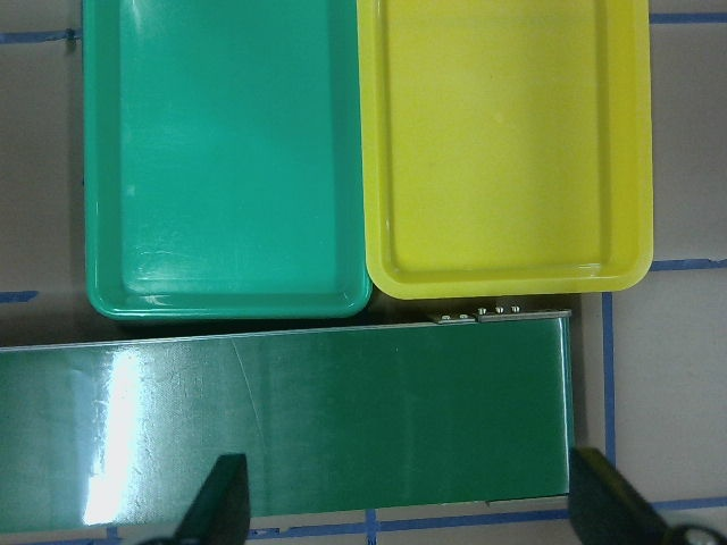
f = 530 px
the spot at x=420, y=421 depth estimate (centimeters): 43.8
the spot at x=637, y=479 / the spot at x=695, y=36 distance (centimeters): 44.1
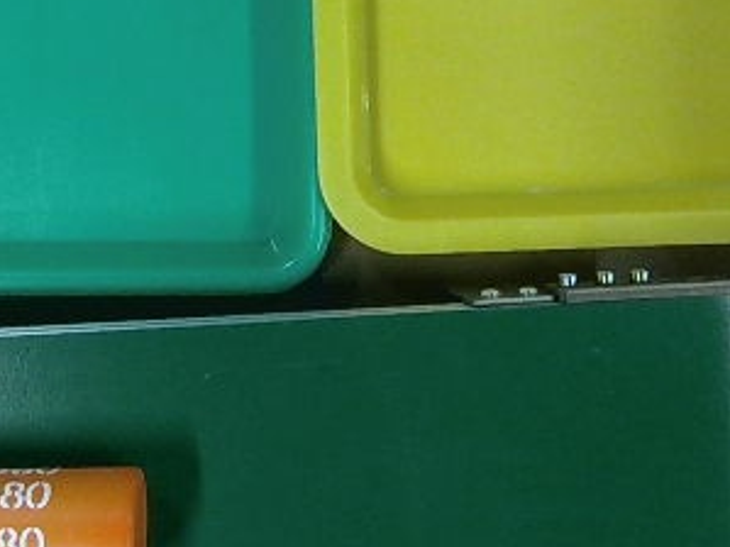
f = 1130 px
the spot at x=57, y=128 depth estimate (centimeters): 48.6
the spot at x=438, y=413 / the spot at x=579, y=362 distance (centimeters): 5.9
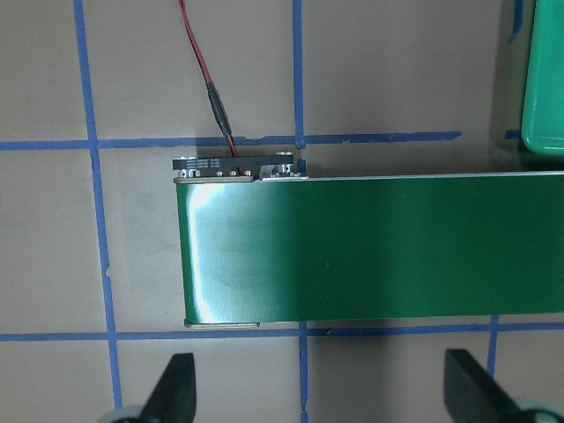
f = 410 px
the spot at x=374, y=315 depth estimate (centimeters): 43.7
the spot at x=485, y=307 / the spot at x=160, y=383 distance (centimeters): 40.6
